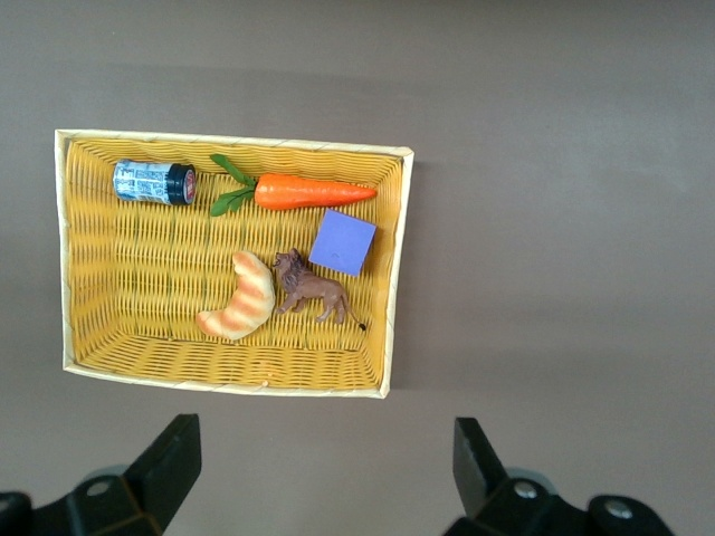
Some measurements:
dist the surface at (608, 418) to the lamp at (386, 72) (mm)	not in view
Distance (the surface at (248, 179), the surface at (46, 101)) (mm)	269
